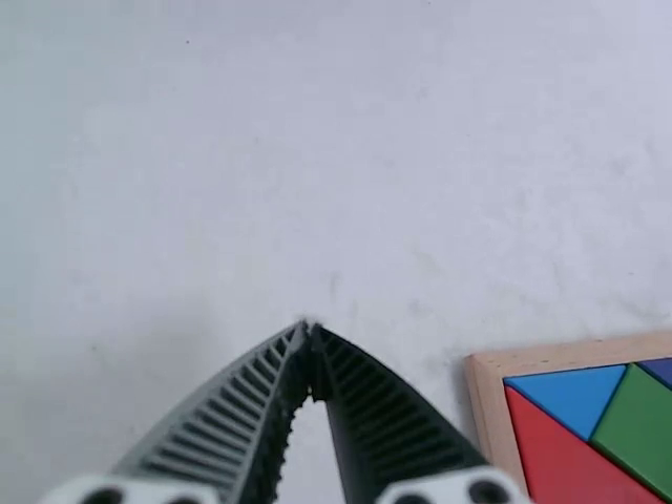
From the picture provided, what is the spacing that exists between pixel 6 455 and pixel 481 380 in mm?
163

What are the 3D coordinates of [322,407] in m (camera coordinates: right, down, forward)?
(-0.005, 0.055, 0.168)

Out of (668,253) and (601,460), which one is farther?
(668,253)

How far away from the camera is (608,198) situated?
8.27 inches

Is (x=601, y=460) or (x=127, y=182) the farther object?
(x=127, y=182)

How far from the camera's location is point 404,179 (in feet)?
0.68

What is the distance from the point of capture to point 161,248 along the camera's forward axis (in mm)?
188

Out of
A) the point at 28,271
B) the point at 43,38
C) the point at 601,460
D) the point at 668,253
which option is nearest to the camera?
the point at 601,460

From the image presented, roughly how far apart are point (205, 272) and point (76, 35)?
0.14 m

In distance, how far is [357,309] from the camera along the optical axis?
0.602ft

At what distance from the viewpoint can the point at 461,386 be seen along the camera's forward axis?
175 millimetres

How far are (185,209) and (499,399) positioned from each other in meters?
0.14

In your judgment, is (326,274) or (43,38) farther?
(43,38)

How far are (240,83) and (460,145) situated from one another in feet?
0.35

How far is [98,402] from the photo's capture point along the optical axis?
16.5 cm

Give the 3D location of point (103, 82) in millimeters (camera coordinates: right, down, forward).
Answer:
(-106, -78, 217)

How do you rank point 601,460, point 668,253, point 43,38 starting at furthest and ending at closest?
1. point 43,38
2. point 668,253
3. point 601,460

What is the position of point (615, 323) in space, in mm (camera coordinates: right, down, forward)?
(110, 28, 188)

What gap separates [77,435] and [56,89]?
150 millimetres

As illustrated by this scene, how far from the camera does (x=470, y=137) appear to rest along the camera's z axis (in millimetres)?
219

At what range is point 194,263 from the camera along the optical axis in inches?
7.34

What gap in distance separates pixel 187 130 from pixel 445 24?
14.2cm

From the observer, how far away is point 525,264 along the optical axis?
196mm
